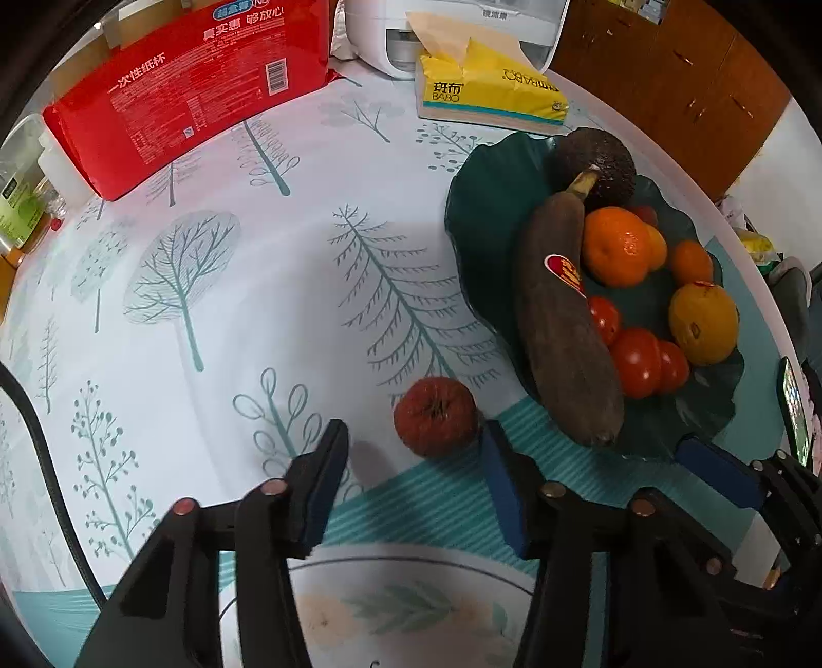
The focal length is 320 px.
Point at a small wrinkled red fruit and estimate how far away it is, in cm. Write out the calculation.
Position in the image: (435, 422)
Edges: (397, 435), (473, 397)
Size in pixels = sqrt((473 - 397)**2 + (435 - 397)**2) = 85 px
Real size ~ 3.1 cm
Distance from the camera = focal length * real size / size in pixels = 320 * 3.1 / 85 = 11.7 cm
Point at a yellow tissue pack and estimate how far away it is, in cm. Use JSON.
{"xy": [487, 87], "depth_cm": 18.9}
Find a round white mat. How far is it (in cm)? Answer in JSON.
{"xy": [411, 610], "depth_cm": 10.2}
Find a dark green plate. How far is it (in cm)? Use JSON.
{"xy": [483, 205], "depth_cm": 16.0}
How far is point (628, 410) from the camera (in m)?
0.126
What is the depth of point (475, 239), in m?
0.146
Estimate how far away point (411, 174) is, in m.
0.192
